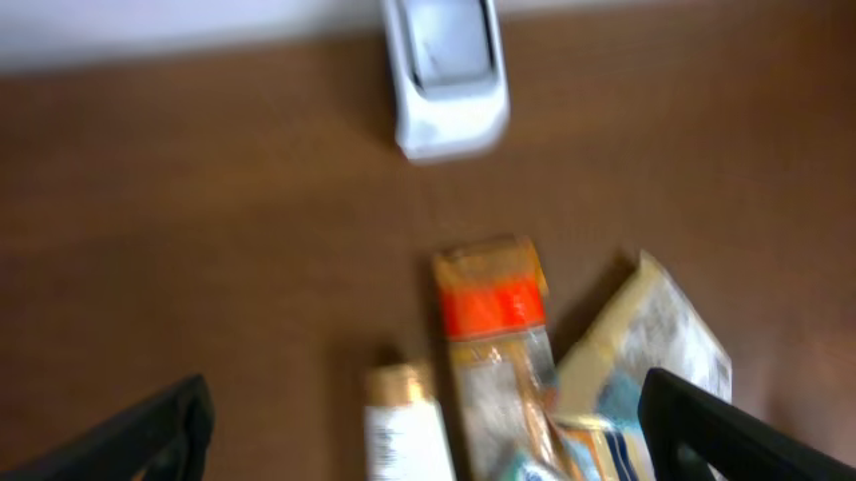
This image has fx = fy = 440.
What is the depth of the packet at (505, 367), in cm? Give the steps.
Actual size ≈ 16.3 cm
Opposite edges: (483, 244), (520, 445)
Size in the image = √((520 − 483)² + (445 − 244)²) = 204 px
Depth = focal length × actual size / size in the image = 440 × 16.3 / 204 = 35.2 cm
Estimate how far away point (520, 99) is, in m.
0.427
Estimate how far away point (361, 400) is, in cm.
34.0
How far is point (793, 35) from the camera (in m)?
0.530
